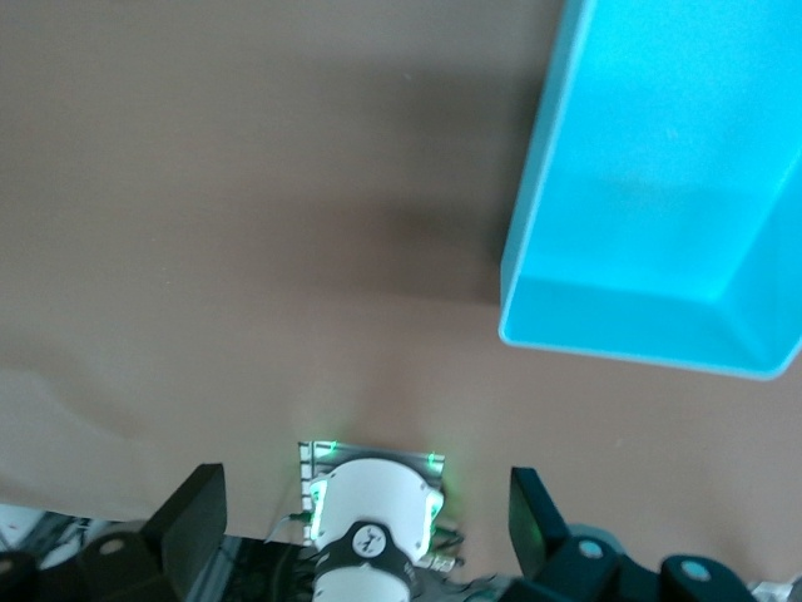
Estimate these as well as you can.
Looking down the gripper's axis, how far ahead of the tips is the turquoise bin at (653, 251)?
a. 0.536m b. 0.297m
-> b
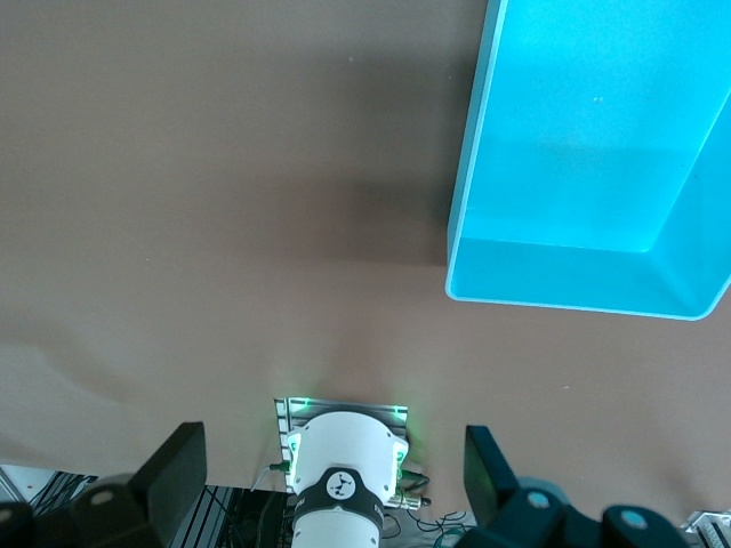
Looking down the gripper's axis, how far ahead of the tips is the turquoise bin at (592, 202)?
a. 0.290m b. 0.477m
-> a
